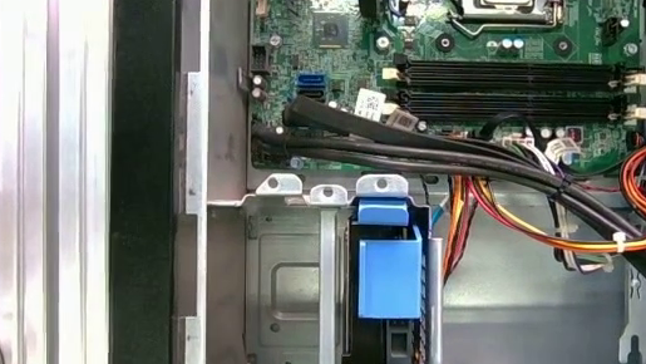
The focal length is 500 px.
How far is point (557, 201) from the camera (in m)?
0.253
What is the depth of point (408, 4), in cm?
30.9
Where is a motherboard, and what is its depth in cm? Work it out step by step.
Pixel: (423, 10)
Endpoints: (250, 30), (640, 30)
Size in the image = 640 - 250 = 390 px
Real size ≈ 24.7 cm
Distance = focal length · real size / size in the image = 500 · 24.7 / 390 = 31.7 cm
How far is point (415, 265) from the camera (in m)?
0.167
